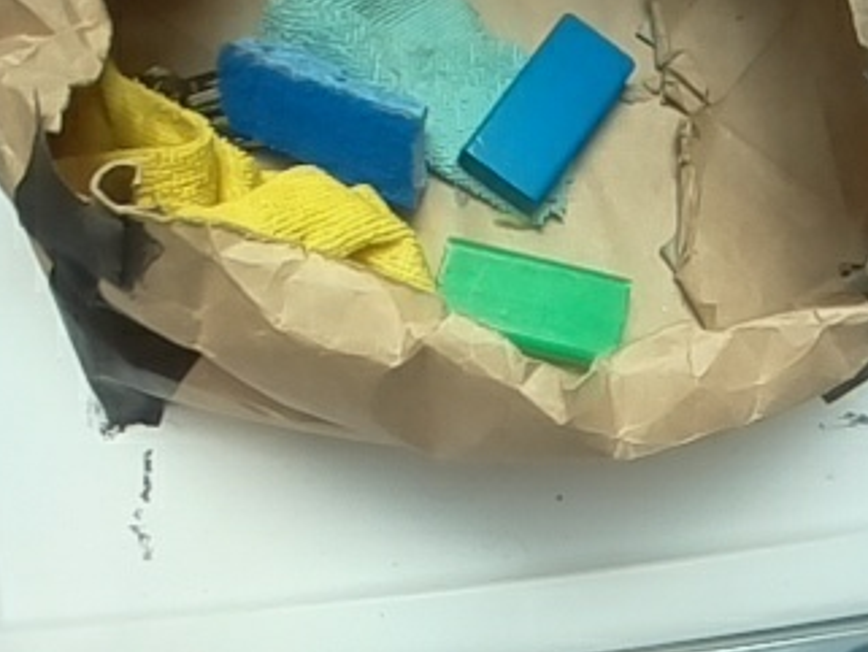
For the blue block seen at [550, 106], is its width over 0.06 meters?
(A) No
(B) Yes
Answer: (A)
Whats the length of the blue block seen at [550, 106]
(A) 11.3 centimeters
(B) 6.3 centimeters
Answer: (B)
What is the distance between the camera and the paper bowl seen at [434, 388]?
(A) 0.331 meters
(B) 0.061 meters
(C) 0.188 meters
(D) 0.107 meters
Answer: (C)
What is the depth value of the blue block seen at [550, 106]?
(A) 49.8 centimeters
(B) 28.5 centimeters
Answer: (B)
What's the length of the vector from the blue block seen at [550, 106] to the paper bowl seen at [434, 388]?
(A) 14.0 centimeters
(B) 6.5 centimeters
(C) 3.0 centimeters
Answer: (A)
